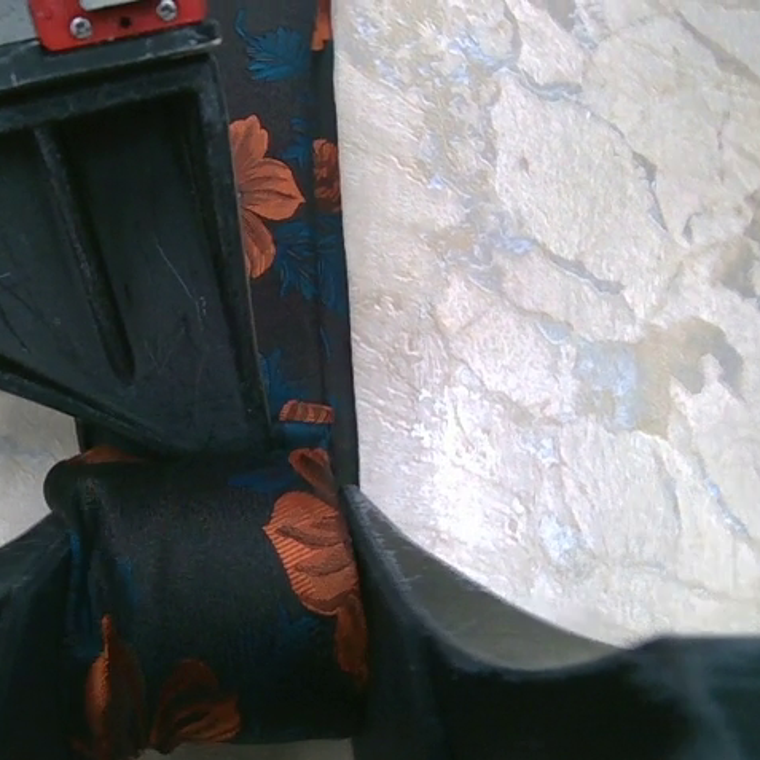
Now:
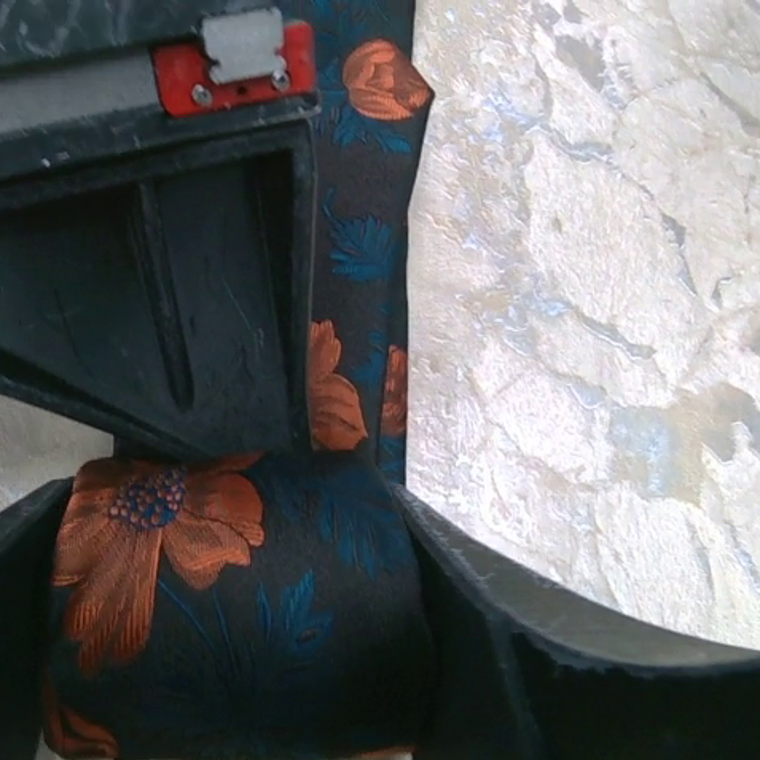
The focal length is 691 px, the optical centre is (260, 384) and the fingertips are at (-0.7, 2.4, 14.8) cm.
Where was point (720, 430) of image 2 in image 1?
[690, 364]
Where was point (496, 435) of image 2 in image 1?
[459, 371]
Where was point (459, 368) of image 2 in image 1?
[423, 306]
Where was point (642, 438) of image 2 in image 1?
[610, 373]
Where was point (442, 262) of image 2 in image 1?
[406, 202]
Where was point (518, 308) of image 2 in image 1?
[484, 246]
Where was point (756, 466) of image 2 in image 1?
[725, 398]
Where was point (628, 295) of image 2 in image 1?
[596, 232]
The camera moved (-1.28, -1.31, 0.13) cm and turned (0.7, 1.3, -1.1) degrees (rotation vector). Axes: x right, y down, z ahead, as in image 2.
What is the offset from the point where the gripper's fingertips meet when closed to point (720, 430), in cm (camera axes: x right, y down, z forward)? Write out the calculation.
Match in image 1: (690, 364)
Lens distortion: small
Without the rotation = (690, 364) rotated by (-0.7, -1.3, 1.1) degrees = (669, 381)
Parallax in x = 669 − 720 = -51 px
Pixels from centre = 669 − 260 = 409 px
Depth = (focal length × move right − pixels from centre × move ahead) / parallax = (691 × (-1.28) − 409 × 0.13) / (-51) = (-884.48 − 53.17) / (-51) = -937.65 / (-51) = 18.4 cm
Right of the camera ≈ 12.4 cm
Down from the camera ≈ 1.2 cm
Offset = (right, down, depth) − fingertips = (12.4, 1.2, 18.4) − (-0.7, 2.4, 14.8) = (13.1, -1.2, 3.6) cm
If I closed now, would that point be between the fingertips? no
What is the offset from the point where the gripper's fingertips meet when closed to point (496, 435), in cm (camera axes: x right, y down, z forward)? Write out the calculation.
Match in image 1: (459, 371)
Lens distortion: small
Without the rotation = (459, 371) rotated by (-0.7, -1.3, 1.1) degrees = (442, 383)
Parallax in x = 442 − 496 = -54 px
Pixels from centre = 442 − 260 = 182 px
Depth = (focal length × move right − pixels from centre × move ahead) / parallax = (691 × (-1.28) − 182 × 0.13) / (-54) = (-884.48 − 23.66) / (-54) = -908.14 / (-54) = 16.8 cm
Right of the camera = (x − centre x) × depth / focal length = (496 − 260) × 16.8 / 691 = 5.7 cm
Down from the camera = (y − centre y) × depth / focal length = (435 − 384) × 16.8 / 691 = 1.2 cm
Offset = (right, down, depth) − fingertips = (5.7, 1.2, 16.8) − (-0.7, 2.4, 14.8) = (6.4, -1.2, 2.0) cm
If I closed now, would that point be between the fingertips? no
